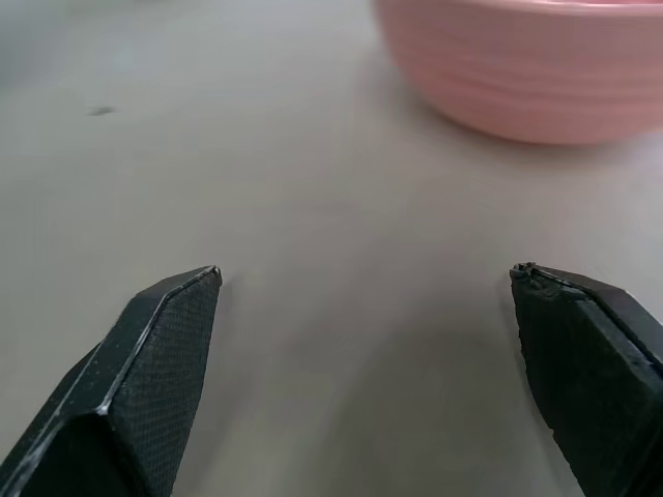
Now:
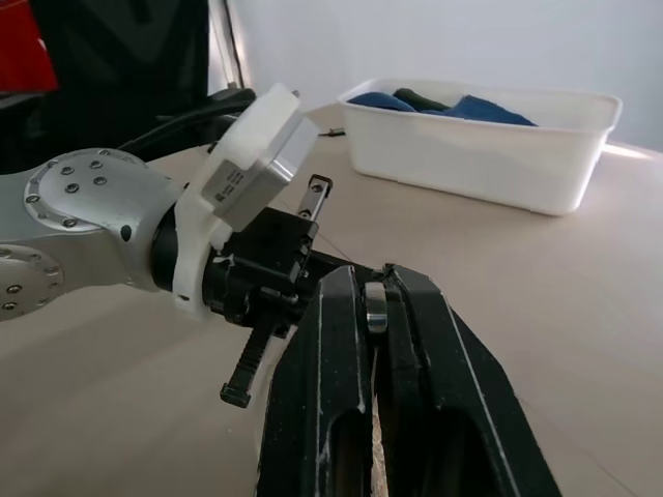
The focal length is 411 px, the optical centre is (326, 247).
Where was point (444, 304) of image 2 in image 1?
on the gripper
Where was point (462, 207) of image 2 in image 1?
out of view
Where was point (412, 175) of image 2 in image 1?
out of view
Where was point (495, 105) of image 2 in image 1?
out of view
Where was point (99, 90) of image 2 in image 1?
out of view
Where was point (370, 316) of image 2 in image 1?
on the gripper
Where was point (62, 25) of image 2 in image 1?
out of view
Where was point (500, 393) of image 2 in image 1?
on the gripper
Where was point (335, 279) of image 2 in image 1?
on the gripper
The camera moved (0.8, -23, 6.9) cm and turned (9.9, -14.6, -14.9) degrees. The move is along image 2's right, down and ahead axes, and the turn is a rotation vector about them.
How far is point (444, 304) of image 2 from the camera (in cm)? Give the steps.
Match in image 1: it moves with the camera, so can't triangulate
Estimated depth ≈ 7.3 cm
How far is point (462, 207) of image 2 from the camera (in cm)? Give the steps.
Match in image 1: out of view, so can't triangulate
Estimated depth ≈ 39.5 cm
